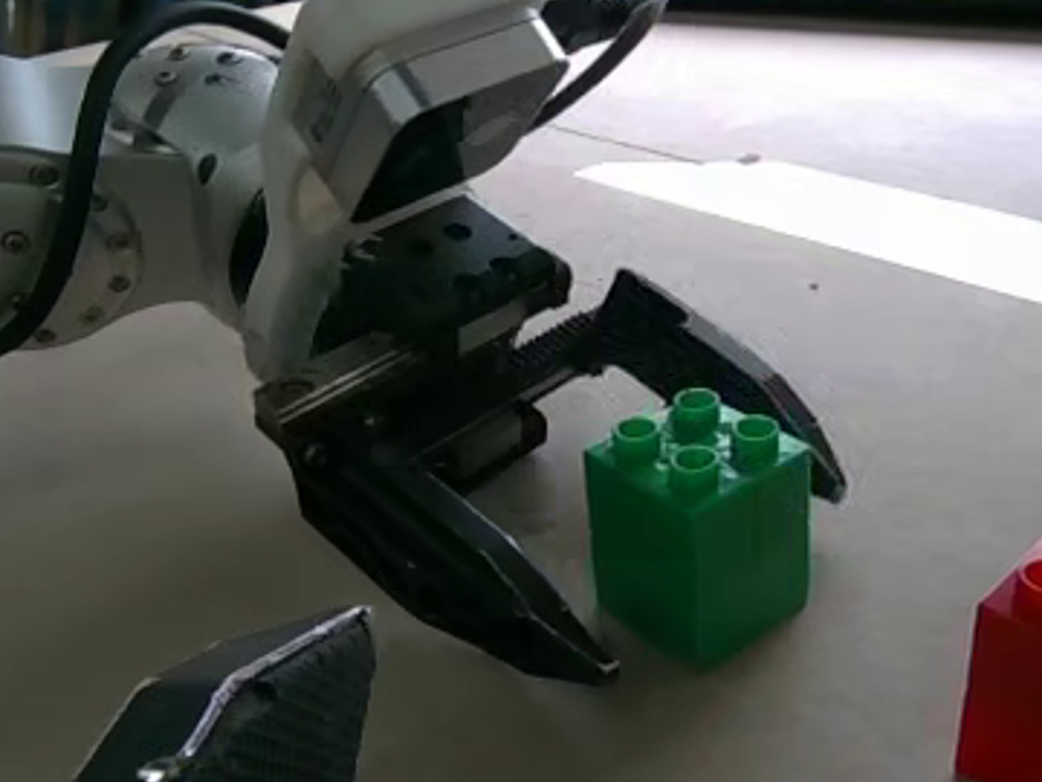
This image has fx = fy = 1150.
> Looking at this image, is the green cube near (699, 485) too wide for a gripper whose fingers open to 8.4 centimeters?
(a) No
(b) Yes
a
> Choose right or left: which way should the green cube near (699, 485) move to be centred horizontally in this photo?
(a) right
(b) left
b
